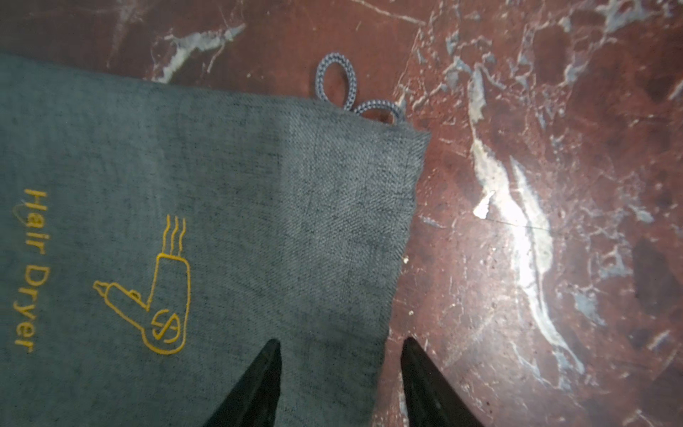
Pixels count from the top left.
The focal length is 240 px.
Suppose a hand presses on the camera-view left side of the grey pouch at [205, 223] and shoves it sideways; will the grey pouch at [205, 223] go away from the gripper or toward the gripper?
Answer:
toward the gripper
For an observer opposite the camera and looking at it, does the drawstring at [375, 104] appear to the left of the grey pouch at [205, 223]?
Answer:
yes
